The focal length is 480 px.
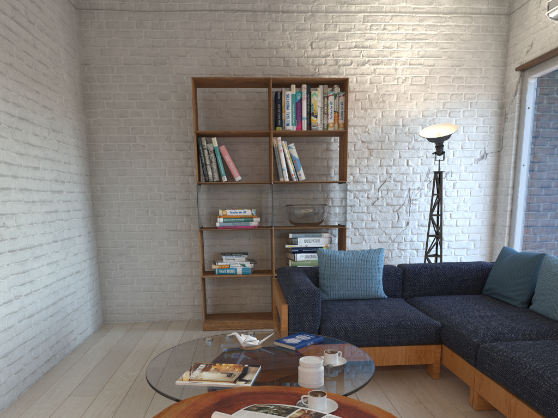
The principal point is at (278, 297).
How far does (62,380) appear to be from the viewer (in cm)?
320

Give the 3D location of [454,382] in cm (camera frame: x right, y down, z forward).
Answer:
(113, 55, 307)

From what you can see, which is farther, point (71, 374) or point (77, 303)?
point (77, 303)

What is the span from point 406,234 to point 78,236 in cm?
306

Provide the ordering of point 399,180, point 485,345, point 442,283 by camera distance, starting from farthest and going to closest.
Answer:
point 399,180
point 442,283
point 485,345

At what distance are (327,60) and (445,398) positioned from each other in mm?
3226

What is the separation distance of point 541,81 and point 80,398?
4.45 meters

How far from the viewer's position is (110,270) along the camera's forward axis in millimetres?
4608

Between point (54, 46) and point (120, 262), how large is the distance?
6.10ft

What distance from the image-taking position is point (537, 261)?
3258 mm

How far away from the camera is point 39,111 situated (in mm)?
3331

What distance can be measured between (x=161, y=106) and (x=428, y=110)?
98.5 inches

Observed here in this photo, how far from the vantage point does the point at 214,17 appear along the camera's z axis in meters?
4.23

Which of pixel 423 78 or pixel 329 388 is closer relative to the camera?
pixel 329 388

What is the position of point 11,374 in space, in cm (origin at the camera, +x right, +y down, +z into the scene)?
(-160, 46, 285)

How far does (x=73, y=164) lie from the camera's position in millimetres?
3973

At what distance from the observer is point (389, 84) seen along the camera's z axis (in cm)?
444

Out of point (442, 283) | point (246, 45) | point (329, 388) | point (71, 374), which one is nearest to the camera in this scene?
point (329, 388)

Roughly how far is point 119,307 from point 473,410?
3.39 meters

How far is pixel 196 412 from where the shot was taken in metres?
1.66

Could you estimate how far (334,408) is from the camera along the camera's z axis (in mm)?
1663

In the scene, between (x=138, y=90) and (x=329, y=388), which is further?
(x=138, y=90)

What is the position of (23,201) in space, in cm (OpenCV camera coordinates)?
(-164, -62, 306)
